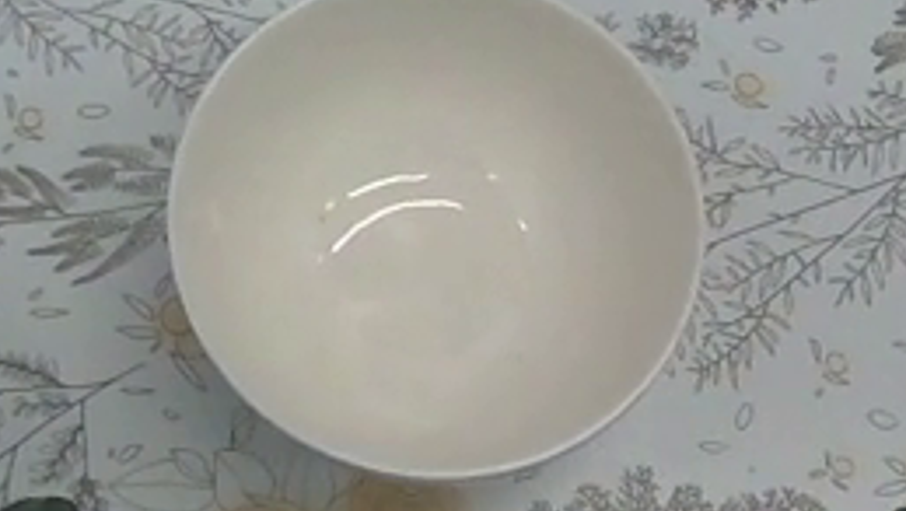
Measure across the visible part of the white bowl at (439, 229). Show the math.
True span ≈ 11.7 cm
Edge pixels: (169, 225), (704, 225)
Apparent span = 704 - 169 = 535 px
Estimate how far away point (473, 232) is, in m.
0.367
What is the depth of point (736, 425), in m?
0.363
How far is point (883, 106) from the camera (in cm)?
39.0
